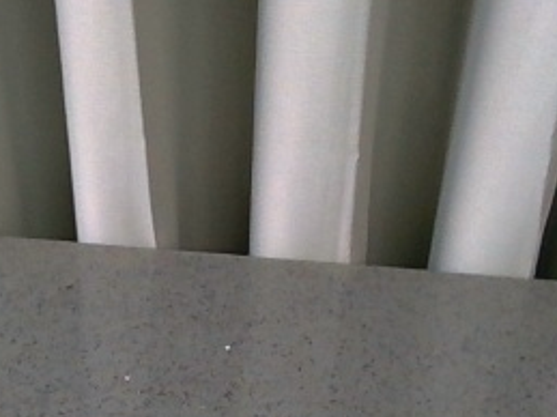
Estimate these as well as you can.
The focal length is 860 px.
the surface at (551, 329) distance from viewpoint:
57 cm
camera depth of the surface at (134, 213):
61 cm
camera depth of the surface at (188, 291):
58 cm
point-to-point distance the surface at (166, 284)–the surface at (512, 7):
28 cm
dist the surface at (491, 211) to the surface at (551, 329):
9 cm
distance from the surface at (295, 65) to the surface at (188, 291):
16 cm
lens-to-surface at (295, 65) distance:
55 cm
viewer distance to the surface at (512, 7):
52 cm
